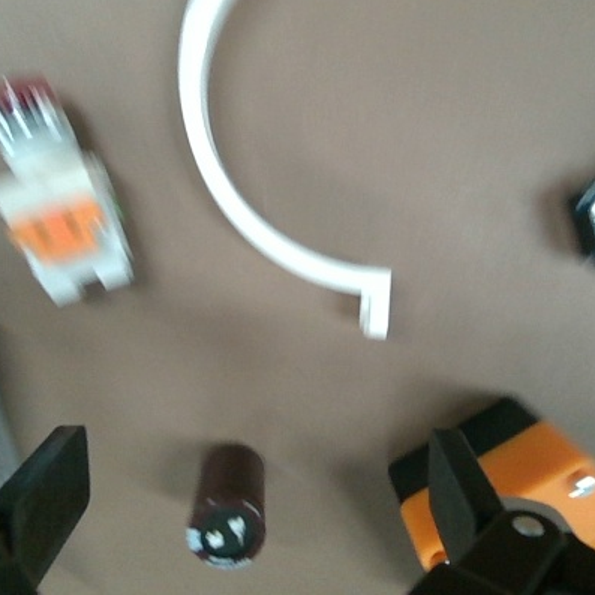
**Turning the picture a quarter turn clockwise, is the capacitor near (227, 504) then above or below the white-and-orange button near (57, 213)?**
Below

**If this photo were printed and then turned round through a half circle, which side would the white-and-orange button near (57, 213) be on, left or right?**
Right

